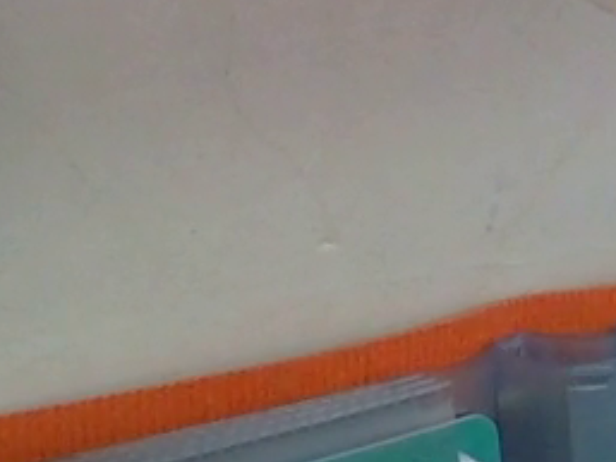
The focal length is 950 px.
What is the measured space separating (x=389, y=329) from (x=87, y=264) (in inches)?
1.53

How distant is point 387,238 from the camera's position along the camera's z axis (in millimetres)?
118

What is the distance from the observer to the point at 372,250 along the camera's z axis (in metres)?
0.117

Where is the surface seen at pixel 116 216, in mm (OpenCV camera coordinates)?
(-21, -2, 103)

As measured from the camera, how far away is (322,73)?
0.111 metres

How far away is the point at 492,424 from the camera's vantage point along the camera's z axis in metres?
0.115

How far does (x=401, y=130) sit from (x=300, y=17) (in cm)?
1.9

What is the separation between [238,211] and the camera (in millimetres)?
109

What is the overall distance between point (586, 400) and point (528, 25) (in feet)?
0.161

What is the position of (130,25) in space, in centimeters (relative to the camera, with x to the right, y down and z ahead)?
(-1.9, -2.2, 10.1)

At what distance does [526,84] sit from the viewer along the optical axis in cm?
12.3

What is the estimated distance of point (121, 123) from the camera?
0.102m

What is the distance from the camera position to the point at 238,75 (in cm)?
10.7

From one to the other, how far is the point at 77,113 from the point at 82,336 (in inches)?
0.95

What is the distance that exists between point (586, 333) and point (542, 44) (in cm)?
4.0

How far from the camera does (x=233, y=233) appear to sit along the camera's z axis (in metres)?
0.109

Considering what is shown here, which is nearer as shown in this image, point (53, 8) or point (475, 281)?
point (53, 8)

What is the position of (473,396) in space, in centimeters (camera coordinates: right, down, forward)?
(2.1, 2.0, 11.8)

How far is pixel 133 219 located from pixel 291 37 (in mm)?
28

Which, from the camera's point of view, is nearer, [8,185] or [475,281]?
[8,185]
